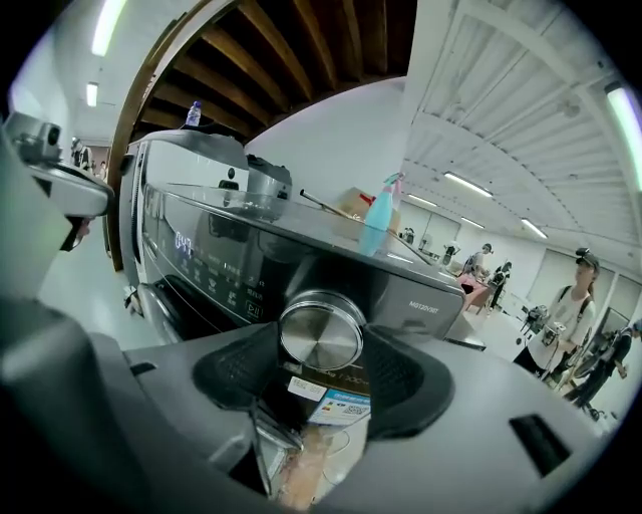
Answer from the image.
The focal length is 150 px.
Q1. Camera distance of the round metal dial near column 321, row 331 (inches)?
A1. About 3.8in from the camera.

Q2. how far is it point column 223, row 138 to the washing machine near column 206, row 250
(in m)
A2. It comes to 0.712m.

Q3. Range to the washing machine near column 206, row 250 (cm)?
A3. Its depth is about 13.0cm.

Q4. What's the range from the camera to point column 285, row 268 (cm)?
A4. It's about 11.3cm away.

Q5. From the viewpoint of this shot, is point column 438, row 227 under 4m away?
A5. no

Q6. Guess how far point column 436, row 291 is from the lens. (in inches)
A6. It's about 4.2in away.

